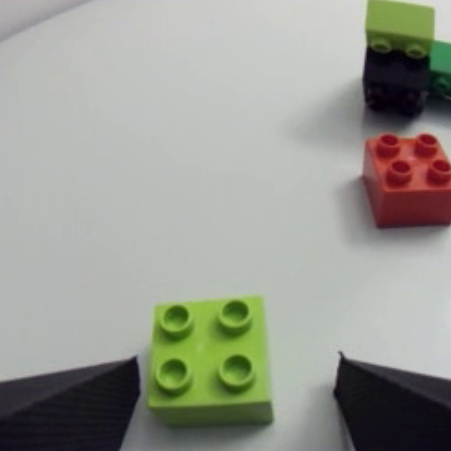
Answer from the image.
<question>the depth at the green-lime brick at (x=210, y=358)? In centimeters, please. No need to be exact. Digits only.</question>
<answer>10</answer>
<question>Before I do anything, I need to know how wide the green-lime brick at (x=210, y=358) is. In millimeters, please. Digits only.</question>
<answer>29</answer>
